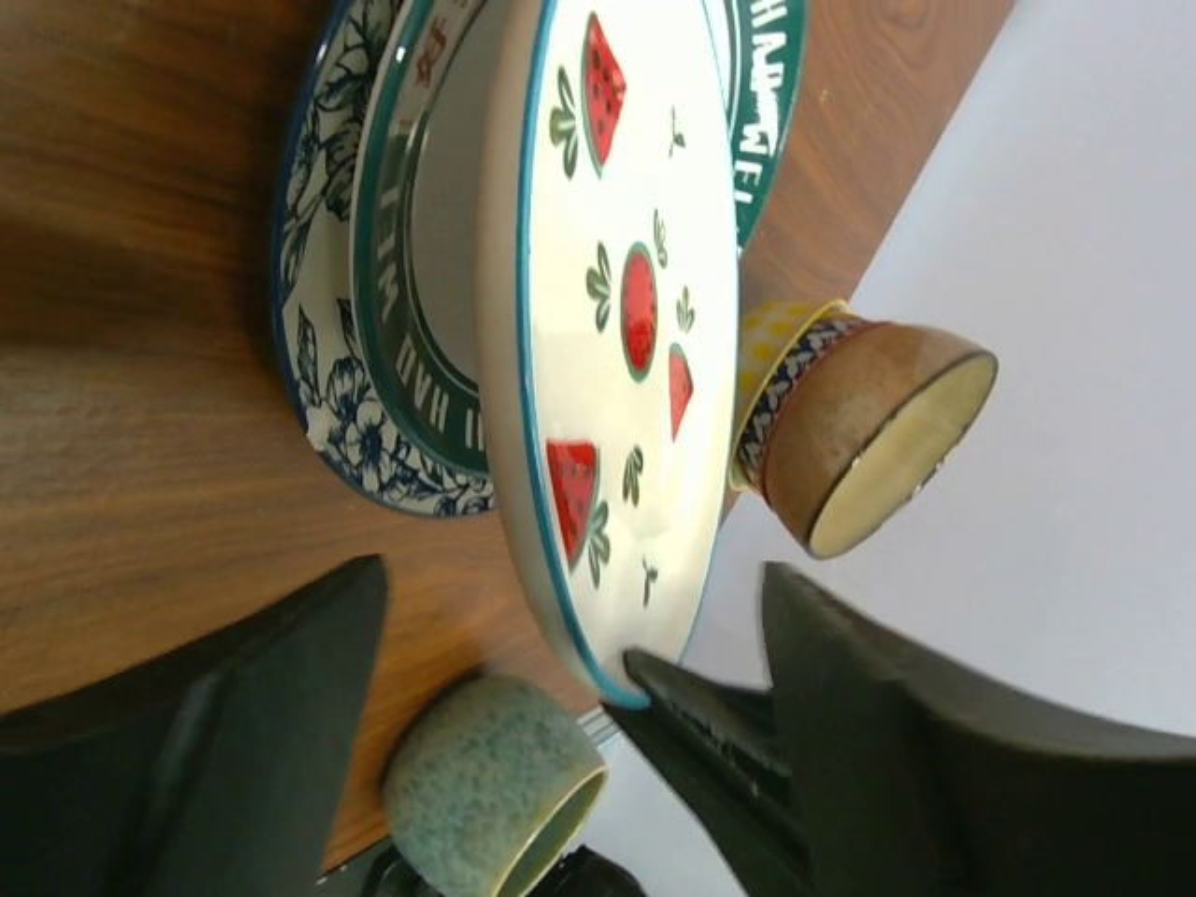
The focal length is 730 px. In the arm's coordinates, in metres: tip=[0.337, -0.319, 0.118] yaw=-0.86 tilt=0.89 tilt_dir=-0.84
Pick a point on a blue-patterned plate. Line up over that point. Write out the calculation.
Blue-patterned plate: at (355, 438)
Going straight down, the gripper lands at: (317, 397)
Offset right in the image ≈ 0.007 m
Offset up in the image ≈ -0.022 m
Image right, in the arm's axes = (cos(yaw), sin(yaw)) = (cos(-0.86), sin(-0.86)) = (0.652, -0.758)
Image up, in the arm's axes = (-sin(yaw), cos(yaw)) = (0.758, 0.652)
Move = offset right × image right + offset up × image up = 0.007 × (0.652, -0.758) + (-0.022) × (0.758, 0.652) = (-0.012, -0.020) m
Target = tip + move = (0.337, -0.319) + (-0.012, -0.020) = (0.325, -0.339) m
Distance to move = √((-0.012)² + (-0.020)²) = 0.023 m
Lined up already (within 0.02 m)? 0.023 ≥ 0.02, so no
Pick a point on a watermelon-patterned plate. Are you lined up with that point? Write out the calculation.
Watermelon-patterned plate: at (608, 260)
Going straight down, the gripper lands at: (317, 397)
Offset right in the image ≈ 0.057 m
Offset up in the image ≈ 0.030 m
Image right, in the arm's axes = (cos(yaw), sin(yaw)) = (cos(-0.86), sin(-0.86)) = (0.652, -0.758)
Image up, in the arm's axes = (-sin(yaw), cos(yaw)) = (0.758, 0.652)
Move = offset right × image right + offset up × image up = 0.057 × (0.652, -0.758) + 0.030 × (0.758, 0.652) = (0.060, -0.024) m
Target = tip + move = (0.337, -0.319) + (0.060, -0.024) = (0.397, -0.343) m
Distance to move = √(0.060² + (-0.024)²) = 0.065 m
Lined up (within 0.02 m)? 0.065 ≥ 0.02, so no
